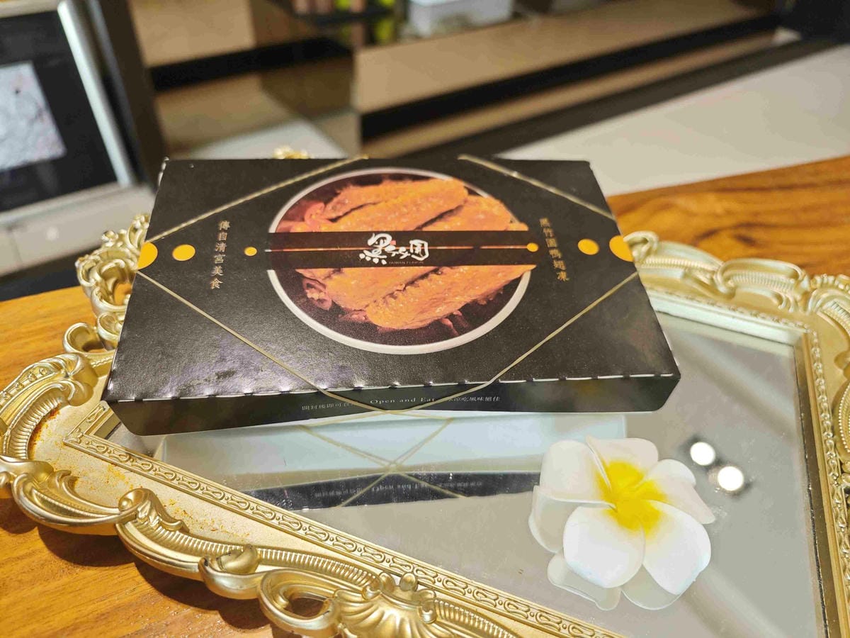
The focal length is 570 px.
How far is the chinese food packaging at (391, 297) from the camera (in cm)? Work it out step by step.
Edge pixels: (108, 376), (678, 369)
Real span ≈ 27.3 cm
Span in pixels = √((678 - 108)² + (376 - 369)²) = 570 px
Distance = focal length · real span / span in pixels = 570 · 27.3 / 570 = 27.3 cm
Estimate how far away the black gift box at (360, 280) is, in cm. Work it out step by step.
Edge pixels: (101, 394), (679, 365)
Real span ≈ 27.7 cm
Span in pixels = √((679 - 101)² + (394 - 365)²) = 579 px
Distance = focal length · real span / span in pixels = 570 · 27.7 / 579 = 27.3 cm
